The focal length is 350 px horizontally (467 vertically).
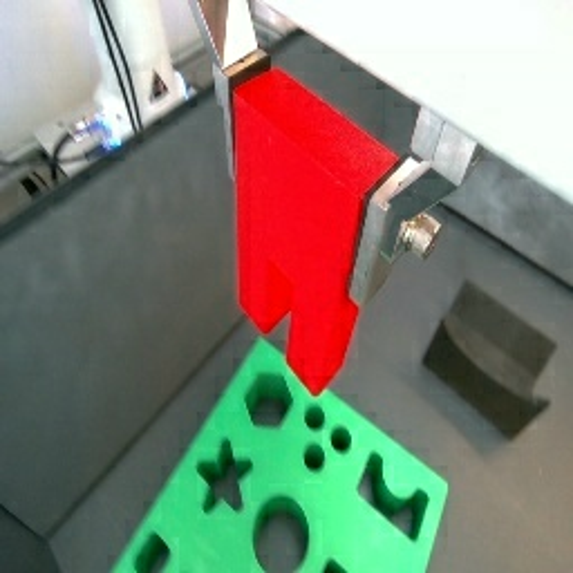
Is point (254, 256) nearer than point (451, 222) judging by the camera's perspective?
Yes

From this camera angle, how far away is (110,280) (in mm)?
394

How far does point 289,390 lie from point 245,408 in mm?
51

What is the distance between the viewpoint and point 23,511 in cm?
35.0

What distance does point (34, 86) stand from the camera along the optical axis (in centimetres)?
76.0

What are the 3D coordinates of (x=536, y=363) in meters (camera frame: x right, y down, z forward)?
(0.323, 0.071, 0.437)

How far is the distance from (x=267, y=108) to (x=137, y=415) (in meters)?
0.365

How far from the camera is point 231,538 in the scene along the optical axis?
0.320 m

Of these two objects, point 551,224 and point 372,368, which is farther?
point 551,224

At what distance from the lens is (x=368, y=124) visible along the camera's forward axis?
62.1 cm

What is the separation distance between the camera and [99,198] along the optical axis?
38.7cm

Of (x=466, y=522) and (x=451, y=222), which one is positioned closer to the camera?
(x=466, y=522)

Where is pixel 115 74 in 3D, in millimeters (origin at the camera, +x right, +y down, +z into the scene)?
(-256, -250, 540)

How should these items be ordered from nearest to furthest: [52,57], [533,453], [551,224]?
1. [533,453]
2. [551,224]
3. [52,57]

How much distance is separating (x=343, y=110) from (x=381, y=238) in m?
0.530

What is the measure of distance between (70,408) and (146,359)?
0.086 meters

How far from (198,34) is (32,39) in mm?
415

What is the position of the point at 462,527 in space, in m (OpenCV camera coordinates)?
(0.192, 0.188, 0.366)

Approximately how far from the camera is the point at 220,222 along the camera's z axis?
46.8cm

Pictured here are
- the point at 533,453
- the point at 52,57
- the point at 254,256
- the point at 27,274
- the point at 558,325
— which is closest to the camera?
the point at 254,256

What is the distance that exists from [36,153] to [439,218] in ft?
2.633

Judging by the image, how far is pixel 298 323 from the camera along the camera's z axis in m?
0.169

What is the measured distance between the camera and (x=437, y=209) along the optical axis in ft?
1.948
